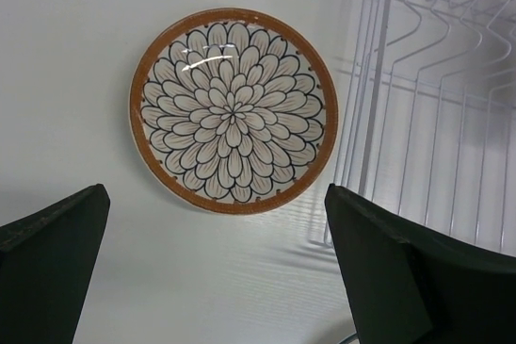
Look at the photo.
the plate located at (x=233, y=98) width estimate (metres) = 0.205
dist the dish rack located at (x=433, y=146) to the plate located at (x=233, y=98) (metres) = 0.237
